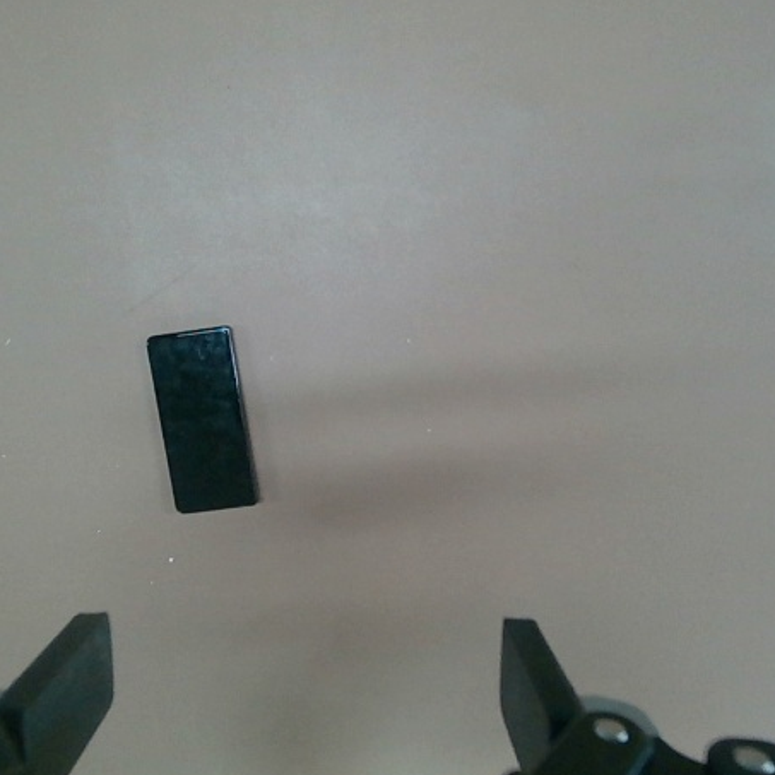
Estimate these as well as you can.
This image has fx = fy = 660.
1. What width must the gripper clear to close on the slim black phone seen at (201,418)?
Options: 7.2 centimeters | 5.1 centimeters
7.2 centimeters
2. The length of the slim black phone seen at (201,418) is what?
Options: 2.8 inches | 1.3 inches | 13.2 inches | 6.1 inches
6.1 inches
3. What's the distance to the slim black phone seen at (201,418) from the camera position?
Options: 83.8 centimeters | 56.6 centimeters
56.6 centimeters
